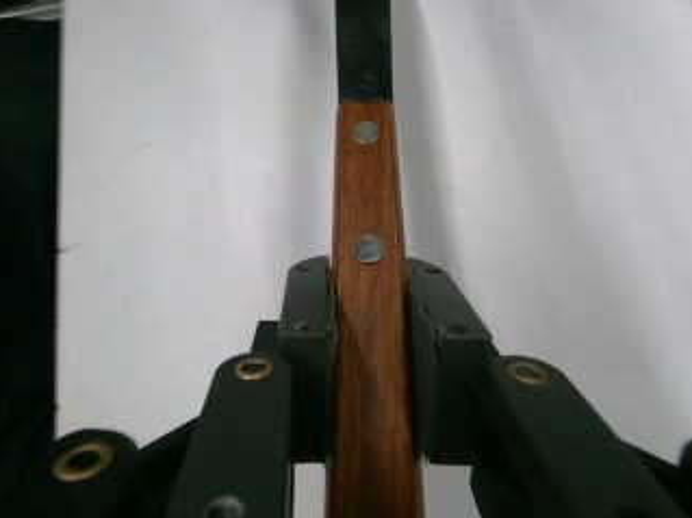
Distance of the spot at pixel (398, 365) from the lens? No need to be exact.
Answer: around 8 centimetres
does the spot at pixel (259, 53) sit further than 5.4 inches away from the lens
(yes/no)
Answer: yes
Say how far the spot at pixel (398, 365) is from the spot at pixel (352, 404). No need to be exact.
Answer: around 1 centimetre
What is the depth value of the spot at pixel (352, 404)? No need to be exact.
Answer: around 8 centimetres
